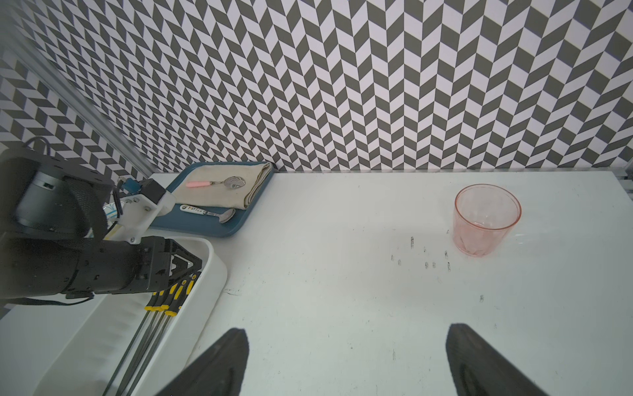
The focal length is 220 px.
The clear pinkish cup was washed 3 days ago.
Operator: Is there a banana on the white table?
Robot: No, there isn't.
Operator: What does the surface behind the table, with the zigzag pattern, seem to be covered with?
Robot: Patterned fabric or wallpaper
Operator: Depth reading at pixel (202, 99), in cm?
Robot: From the lens, pixel (202, 99) is about 49.4 centimeters away.
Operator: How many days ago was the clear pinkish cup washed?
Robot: 3 days
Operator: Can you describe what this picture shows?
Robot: A robot arm reaches over a white bin holding yellow-and-black-handled tools on a white table, with a blue tray of utensils and a clear pinkish cup nearby, in front of a black-and-white patterned backdrop.
Operator: how far apart the pink cup near (486, 219) and pixel (202, 99)
Use cm.
Robot: The vector from the pink cup near (486, 219) to pixel (202, 99) has a length of 59.1 centimeters.
